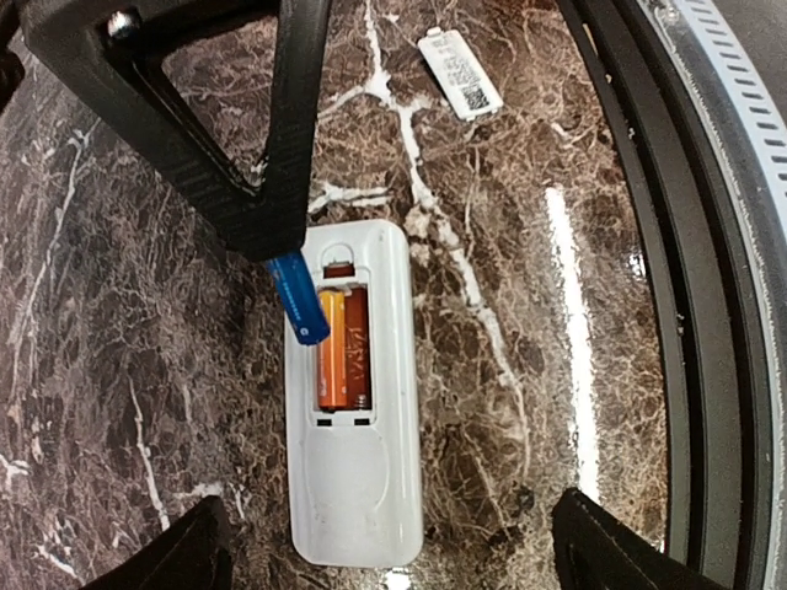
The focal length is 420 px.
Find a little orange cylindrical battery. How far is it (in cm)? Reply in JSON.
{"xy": [332, 368], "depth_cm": 14.7}
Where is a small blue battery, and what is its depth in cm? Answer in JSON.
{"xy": [290, 273], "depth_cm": 10.8}
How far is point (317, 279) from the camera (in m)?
0.16
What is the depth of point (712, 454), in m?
0.13
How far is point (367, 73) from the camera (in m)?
0.20
